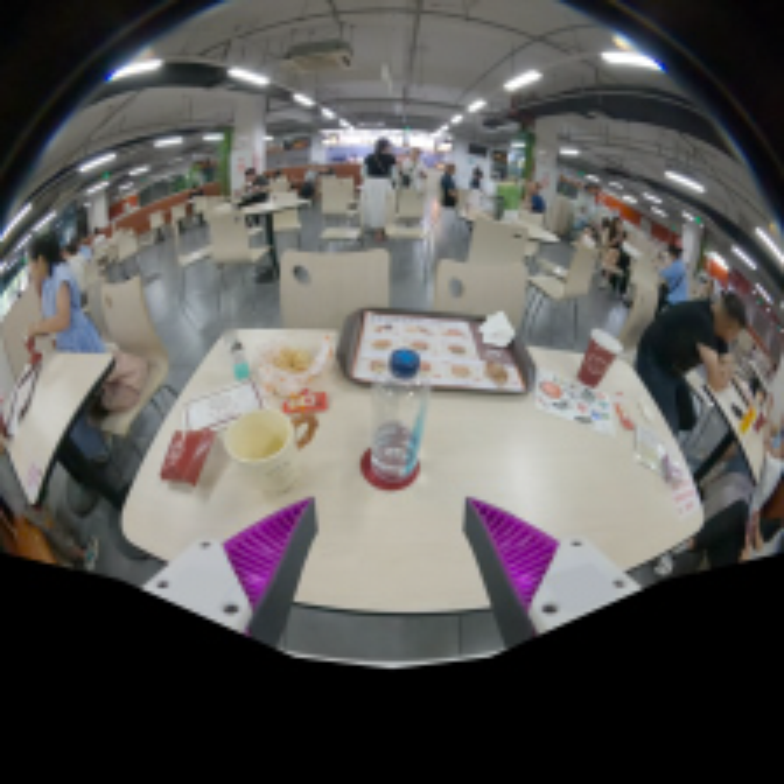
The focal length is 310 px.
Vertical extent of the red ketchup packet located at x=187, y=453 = 0.047m
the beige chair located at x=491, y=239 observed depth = 1.628m
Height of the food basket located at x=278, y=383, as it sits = 0.058m
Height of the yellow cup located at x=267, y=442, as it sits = 0.100m
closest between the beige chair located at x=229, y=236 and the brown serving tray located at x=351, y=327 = the brown serving tray
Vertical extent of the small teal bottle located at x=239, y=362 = 0.059m
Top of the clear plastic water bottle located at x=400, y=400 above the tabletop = 0.207m
